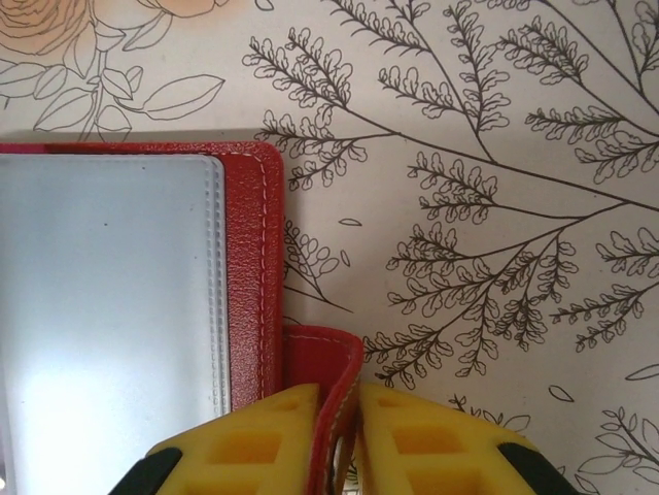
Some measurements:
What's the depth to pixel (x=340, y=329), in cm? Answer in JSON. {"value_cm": 9.2}
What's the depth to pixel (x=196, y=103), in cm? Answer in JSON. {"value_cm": 9.1}
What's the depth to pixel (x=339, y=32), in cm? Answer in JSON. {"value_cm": 8.4}
